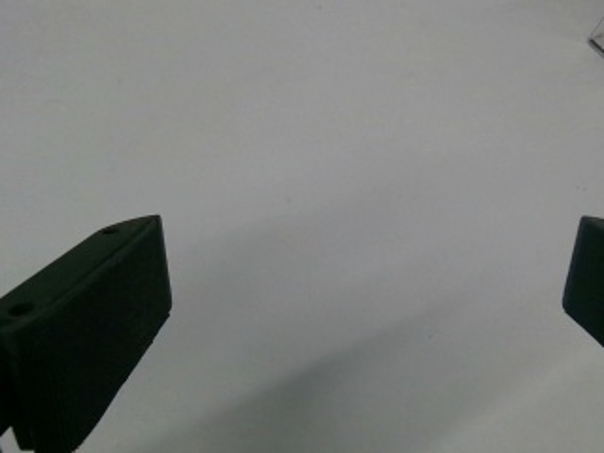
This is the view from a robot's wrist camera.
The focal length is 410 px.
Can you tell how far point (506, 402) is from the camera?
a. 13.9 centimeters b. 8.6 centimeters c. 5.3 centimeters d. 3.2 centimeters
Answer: a.
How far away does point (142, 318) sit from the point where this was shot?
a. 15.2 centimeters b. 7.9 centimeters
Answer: b.
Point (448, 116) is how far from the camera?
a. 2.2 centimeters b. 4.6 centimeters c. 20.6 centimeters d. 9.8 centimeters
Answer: c.
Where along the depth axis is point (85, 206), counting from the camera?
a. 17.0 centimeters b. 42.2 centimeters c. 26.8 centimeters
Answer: a.
